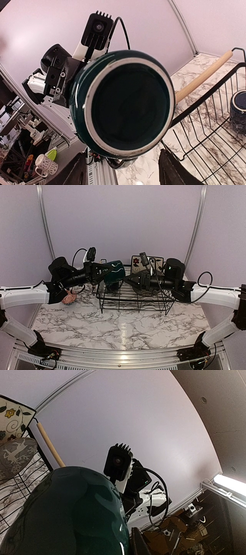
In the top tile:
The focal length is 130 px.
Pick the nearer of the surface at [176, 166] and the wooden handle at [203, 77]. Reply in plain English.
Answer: The surface at [176, 166] is closer to the camera.
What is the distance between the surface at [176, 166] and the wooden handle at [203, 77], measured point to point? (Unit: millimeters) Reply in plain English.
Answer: Roughly 250 mm.
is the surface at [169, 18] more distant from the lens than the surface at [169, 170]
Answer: yes
